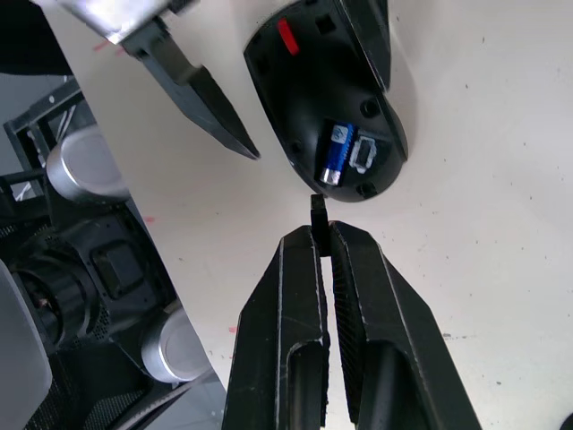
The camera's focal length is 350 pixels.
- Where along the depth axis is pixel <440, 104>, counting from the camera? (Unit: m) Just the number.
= 0.171
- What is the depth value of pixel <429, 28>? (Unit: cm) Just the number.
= 16.5
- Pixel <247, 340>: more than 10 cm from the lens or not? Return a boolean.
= False
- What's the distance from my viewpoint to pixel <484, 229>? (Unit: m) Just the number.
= 0.177
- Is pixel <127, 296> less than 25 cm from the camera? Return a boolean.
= False
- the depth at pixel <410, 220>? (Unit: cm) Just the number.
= 18.7
